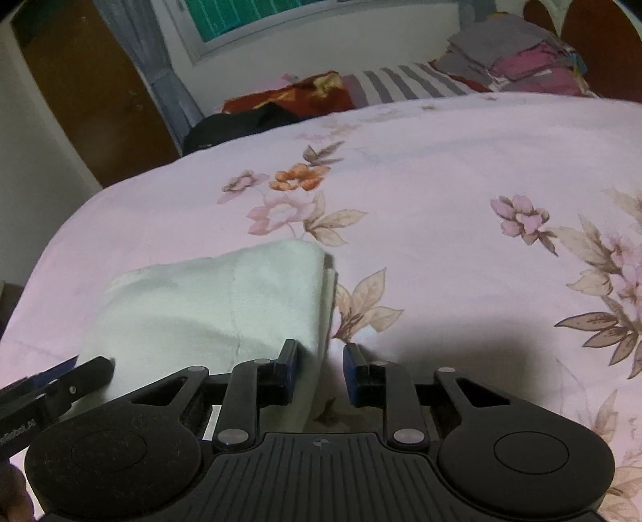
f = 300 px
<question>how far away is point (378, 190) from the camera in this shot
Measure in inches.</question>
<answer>8.9</answer>
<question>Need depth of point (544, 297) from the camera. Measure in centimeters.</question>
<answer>13.4</answer>
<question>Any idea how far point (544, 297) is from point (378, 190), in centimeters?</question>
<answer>14.7</answer>
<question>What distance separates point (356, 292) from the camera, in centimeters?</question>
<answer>17.6</answer>
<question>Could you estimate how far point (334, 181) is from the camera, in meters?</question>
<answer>0.248</answer>
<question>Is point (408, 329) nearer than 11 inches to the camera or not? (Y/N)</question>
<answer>Y.</answer>
